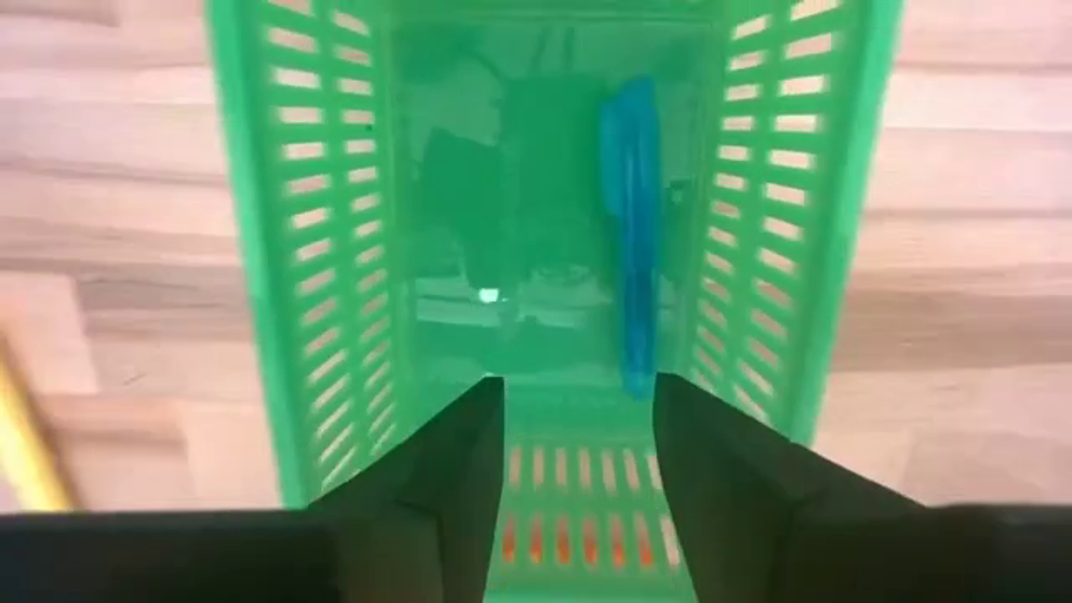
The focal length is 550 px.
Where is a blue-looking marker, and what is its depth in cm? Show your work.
Location: (632, 237)
Edges: (627, 83), (636, 396)
Apparent size = sqrt((636 - 627)**2 + (396 - 83)**2) = 313 px
Physical size ~ 9.1 cm
Distance = focal length * physical size / apparent size = 550 * 9.1 / 313 = 16.0 cm
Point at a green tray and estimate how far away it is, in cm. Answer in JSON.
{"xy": [337, 252], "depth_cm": 12.9}
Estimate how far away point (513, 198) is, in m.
0.15
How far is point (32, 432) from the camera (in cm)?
18.1
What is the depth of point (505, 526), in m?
0.15
